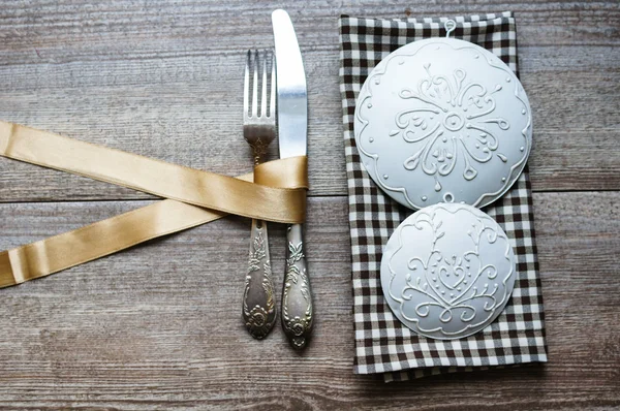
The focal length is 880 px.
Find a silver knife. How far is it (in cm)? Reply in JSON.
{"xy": [293, 147], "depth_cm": 57.6}
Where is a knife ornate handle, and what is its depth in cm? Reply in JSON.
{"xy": [297, 291], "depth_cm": 56.5}
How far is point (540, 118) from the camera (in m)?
0.595
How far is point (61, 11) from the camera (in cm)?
60.5
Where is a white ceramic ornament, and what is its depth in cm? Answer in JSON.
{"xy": [443, 125], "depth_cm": 55.5}
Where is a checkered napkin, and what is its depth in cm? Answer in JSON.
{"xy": [390, 214], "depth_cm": 57.5}
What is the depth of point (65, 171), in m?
0.590
